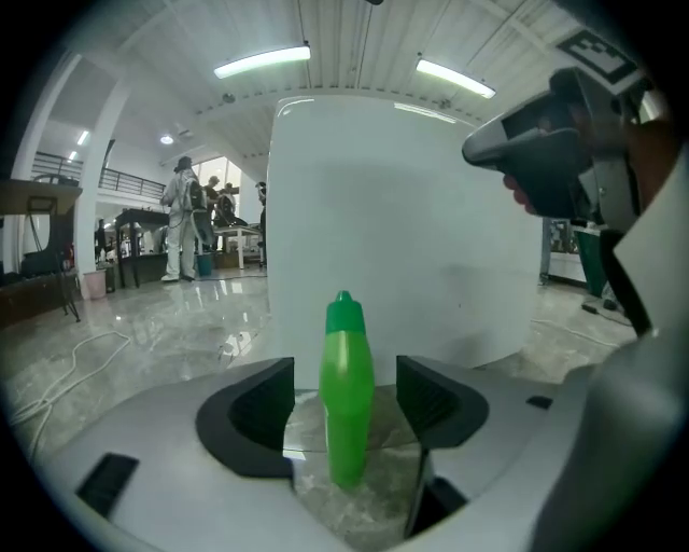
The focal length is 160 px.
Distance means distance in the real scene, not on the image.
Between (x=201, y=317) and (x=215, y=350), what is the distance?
37.4 cm

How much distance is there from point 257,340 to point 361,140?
1.999 feet

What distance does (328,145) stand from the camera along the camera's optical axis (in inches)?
8.76

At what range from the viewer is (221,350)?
40.3 centimetres

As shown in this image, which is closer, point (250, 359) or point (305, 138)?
point (305, 138)

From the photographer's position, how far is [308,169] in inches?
8.94

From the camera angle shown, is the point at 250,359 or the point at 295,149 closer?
the point at 295,149

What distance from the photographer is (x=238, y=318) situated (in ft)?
2.144

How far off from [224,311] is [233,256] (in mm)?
2958

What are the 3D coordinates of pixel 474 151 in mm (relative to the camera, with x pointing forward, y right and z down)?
(108, 119, -121)

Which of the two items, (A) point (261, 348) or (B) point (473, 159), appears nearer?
(B) point (473, 159)

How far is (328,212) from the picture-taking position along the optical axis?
0.244m

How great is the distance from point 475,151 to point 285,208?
25.3 centimetres

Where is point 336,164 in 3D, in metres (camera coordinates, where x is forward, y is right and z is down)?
(0.229, -0.019, -0.182)

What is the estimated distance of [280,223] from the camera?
0.783 ft

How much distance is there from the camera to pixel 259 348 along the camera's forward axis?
0.442 m

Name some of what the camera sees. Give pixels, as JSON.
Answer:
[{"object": "bottle", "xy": [349, 392]}]

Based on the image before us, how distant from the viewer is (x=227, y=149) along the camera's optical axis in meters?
2.730
